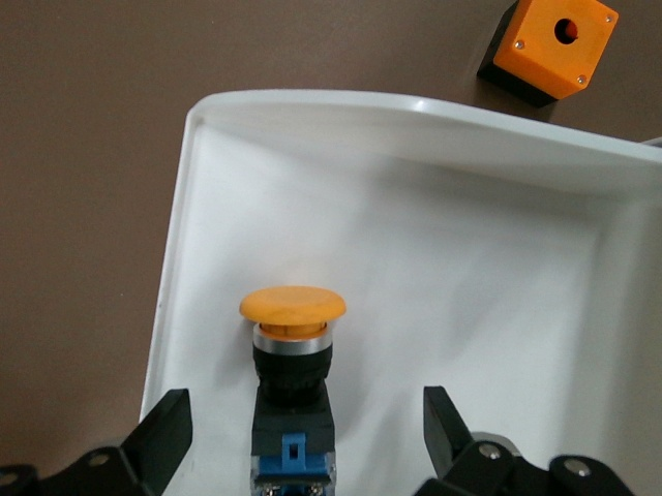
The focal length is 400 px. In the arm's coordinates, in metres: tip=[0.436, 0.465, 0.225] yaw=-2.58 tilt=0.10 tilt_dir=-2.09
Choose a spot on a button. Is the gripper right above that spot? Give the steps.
Button: pixel (293, 388)
Spot straight below the gripper: (307, 395)
Offset right in the image ≈ -0.006 m
Offset up in the image ≈ 0.012 m
Image right, in the arm's axes = (cos(yaw), sin(yaw)) = (cos(-2.58), sin(-2.58)) = (-0.846, -0.533)
Image up, in the arm's axes = (-sin(yaw), cos(yaw)) = (0.533, -0.846)
Move = offset right × image right + offset up × image up = -0.006 × (-0.846, -0.533) + 0.012 × (0.533, -0.846) = (0.011, -0.007) m
Goal = tip + move = (0.436, 0.465) + (0.011, -0.007) = (0.447, 0.458) m
Length of the move = √(0.011² + (-0.007)²) = 0.013 m
Lined up (within 0.02 m)? 0.013 < 0.02, so yes
